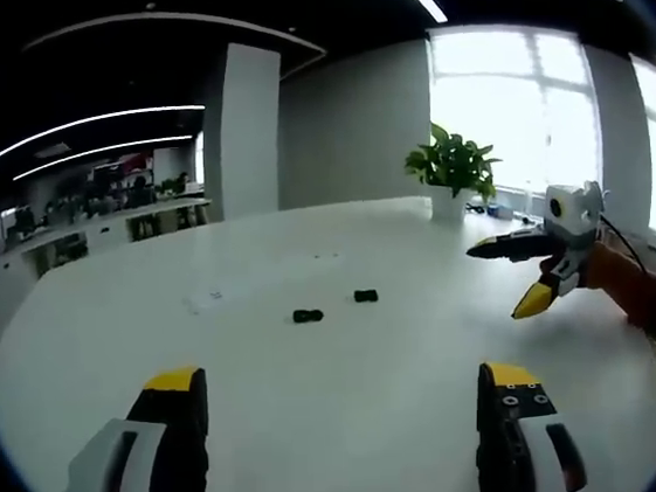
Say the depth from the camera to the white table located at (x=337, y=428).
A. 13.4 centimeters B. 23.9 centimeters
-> A
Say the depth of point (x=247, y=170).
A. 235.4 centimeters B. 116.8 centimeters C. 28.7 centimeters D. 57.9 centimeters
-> A
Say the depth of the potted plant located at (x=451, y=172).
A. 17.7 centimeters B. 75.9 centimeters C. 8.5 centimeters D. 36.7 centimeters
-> B
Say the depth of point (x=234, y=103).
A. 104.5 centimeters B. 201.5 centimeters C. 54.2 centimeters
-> B
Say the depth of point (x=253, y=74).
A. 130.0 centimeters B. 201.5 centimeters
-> B
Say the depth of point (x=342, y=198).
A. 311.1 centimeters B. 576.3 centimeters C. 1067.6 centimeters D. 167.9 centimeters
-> A
